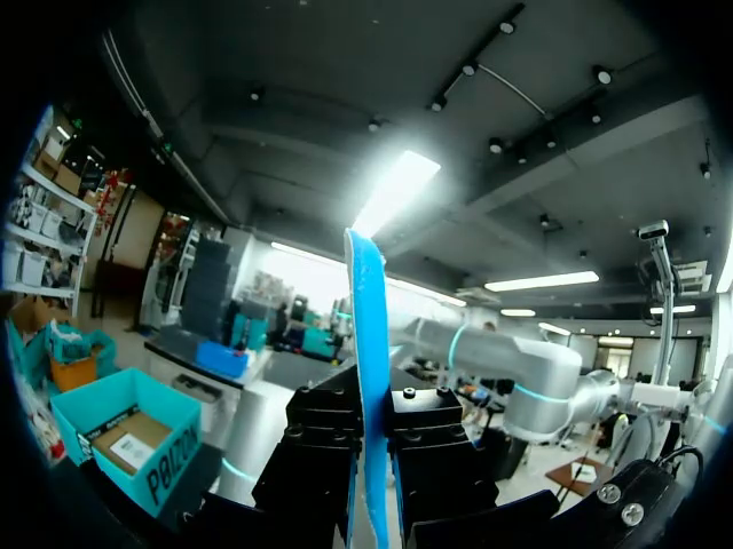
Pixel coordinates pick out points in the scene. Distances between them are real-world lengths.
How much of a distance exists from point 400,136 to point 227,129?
7.217 feet

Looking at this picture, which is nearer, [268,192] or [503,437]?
[503,437]

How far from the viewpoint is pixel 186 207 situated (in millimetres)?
3665

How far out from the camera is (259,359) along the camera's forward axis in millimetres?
1764

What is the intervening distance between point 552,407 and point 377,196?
1.875 meters

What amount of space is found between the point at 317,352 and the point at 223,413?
1.623 metres

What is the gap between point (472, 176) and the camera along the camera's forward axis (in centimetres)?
240.5

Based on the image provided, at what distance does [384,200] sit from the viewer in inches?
76.46

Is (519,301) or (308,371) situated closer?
(308,371)

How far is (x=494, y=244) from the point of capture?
3.491 m

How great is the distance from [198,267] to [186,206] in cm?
352.6

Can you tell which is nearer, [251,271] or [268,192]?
[268,192]

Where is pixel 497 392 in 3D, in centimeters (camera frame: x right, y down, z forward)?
(110.9, 99.6, 179.5)

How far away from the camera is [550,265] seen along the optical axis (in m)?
3.064

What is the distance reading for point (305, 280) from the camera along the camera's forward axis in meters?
4.914

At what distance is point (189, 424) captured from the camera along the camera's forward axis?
416 millimetres

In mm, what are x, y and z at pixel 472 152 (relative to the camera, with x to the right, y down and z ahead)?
(1009, -1314, 2071)

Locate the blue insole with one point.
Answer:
(367,343)
